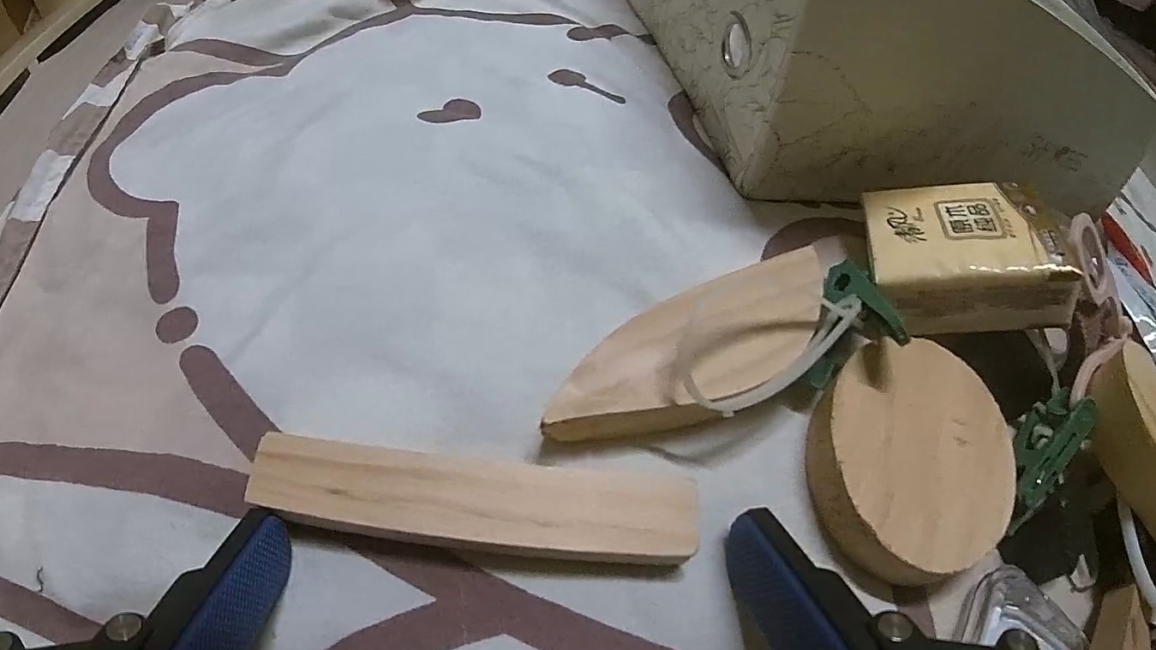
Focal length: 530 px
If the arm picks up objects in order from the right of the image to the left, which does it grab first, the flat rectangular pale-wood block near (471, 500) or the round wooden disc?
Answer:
the round wooden disc
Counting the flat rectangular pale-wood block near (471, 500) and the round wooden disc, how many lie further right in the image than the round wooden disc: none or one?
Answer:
none
